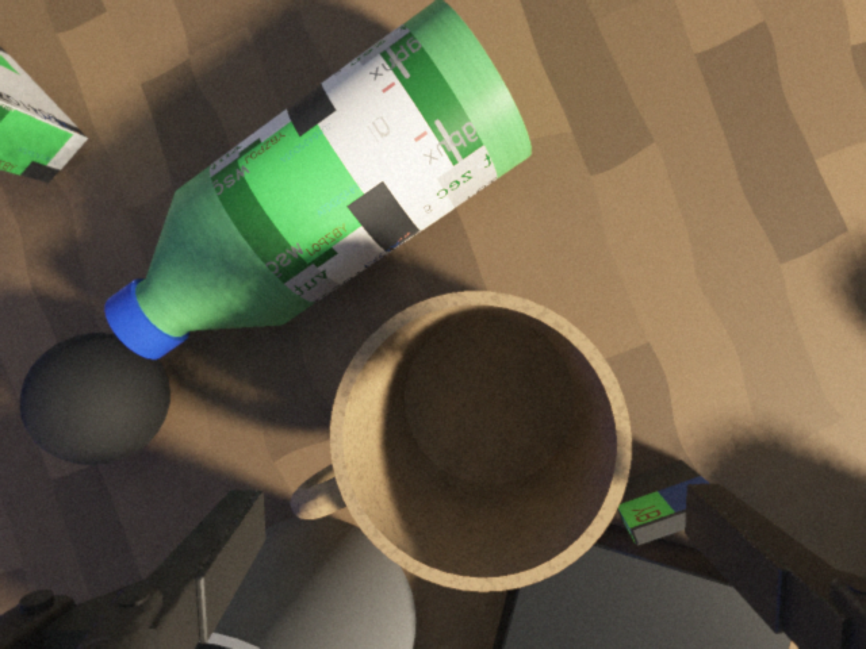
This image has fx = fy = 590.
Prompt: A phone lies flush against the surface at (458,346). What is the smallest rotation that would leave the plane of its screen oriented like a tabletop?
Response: about 0 deg

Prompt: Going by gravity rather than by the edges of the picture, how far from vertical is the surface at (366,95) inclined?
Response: about 76 deg

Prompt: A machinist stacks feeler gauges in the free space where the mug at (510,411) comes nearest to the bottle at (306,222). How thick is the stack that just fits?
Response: about 0.03 metres

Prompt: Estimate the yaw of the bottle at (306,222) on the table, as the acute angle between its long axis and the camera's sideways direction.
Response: about 33 deg

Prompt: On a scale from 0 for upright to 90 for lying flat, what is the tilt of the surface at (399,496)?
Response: about 1 deg

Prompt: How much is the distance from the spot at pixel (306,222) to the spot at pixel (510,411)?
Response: about 0.11 metres

